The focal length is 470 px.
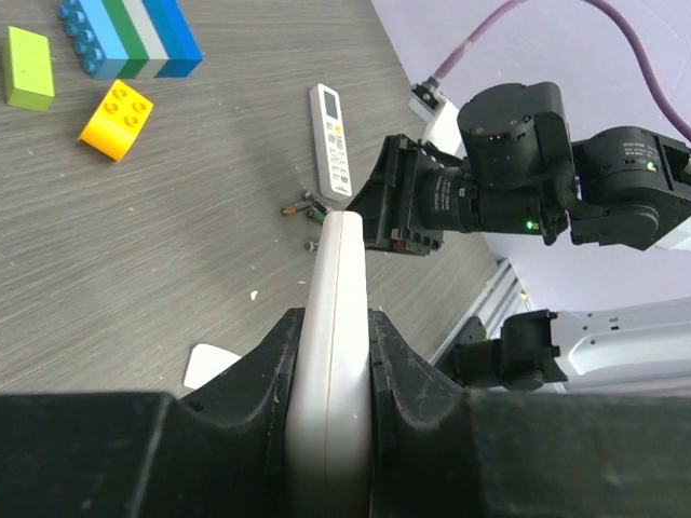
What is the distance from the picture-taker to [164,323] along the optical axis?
0.370 metres

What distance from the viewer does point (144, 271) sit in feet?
1.213

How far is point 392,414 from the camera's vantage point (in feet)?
0.246

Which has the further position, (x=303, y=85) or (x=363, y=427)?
(x=303, y=85)

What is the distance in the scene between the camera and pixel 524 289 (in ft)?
2.901

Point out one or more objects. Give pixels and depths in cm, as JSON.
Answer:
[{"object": "remote control", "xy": [332, 149], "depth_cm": 56.6}]

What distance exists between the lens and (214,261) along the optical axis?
1.378 feet

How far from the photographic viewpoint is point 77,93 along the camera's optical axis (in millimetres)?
373

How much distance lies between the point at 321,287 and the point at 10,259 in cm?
27.7

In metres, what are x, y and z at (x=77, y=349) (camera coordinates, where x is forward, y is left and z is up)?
(0.319, 0.186, -0.062)

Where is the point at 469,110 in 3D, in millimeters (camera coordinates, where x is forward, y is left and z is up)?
(331, -88, 105)

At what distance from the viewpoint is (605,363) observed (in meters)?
0.517

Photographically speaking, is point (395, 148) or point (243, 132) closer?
point (395, 148)

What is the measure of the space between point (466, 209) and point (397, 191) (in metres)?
0.065

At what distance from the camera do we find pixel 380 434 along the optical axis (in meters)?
0.082

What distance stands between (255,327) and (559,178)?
0.283m

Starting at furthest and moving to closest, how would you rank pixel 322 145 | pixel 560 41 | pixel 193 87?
pixel 560 41, pixel 322 145, pixel 193 87

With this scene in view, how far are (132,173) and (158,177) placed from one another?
0.023 m
